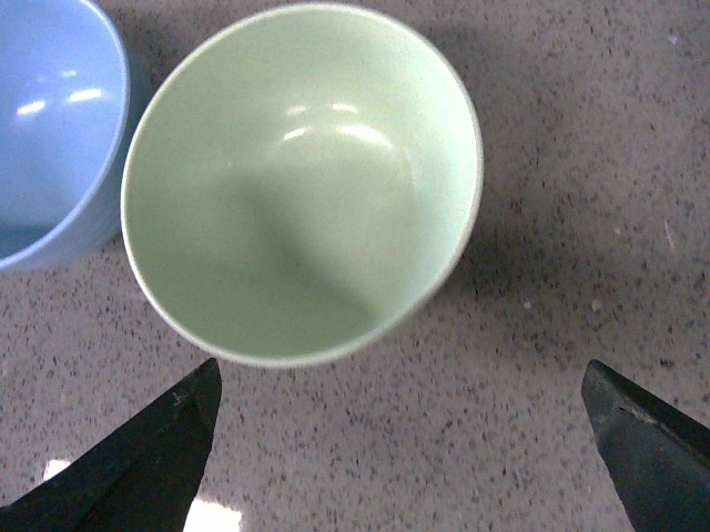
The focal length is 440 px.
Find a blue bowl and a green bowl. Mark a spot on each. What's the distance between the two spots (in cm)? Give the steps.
Blue bowl: pixel (50, 128), depth ≈ 24.4 cm
Green bowl: pixel (300, 183), depth ≈ 21.3 cm
Difference across the image ≈ 14.9 cm
Depth difference = 24.4 − 21.3 = 3.1 cm
Total distance = √(difference across the image² + depth difference²) = √(14.9² + 3.1²) = 15.2 cm
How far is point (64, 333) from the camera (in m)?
0.23
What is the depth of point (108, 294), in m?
0.23
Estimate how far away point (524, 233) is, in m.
0.19
